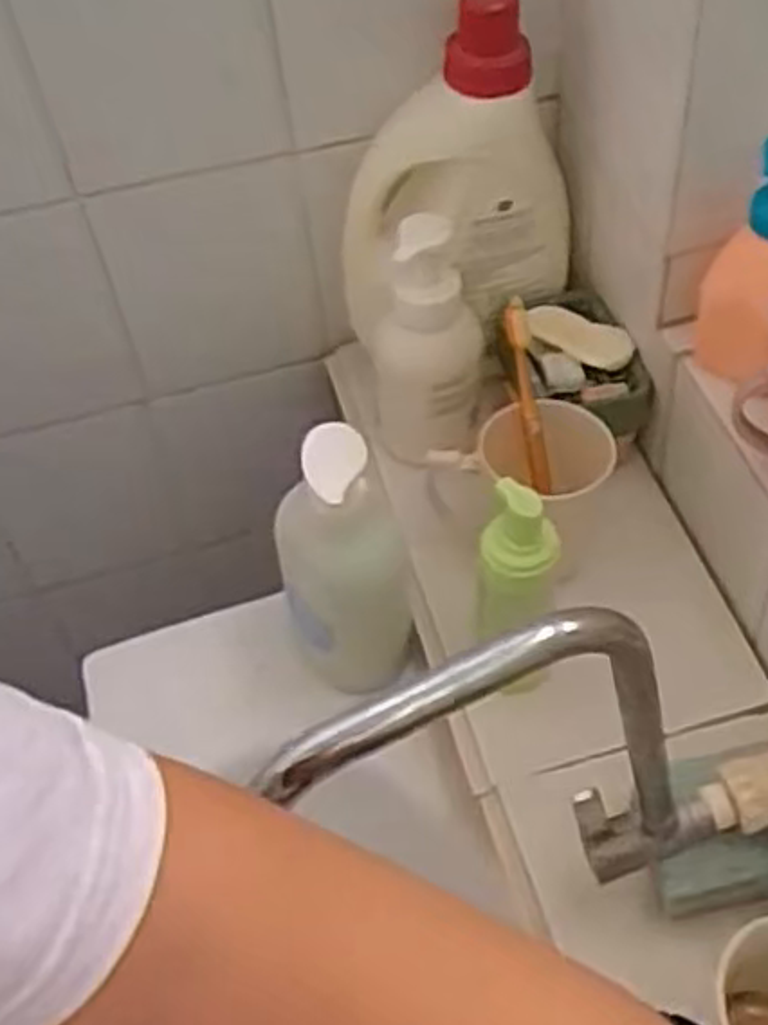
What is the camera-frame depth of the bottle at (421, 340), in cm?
77.6
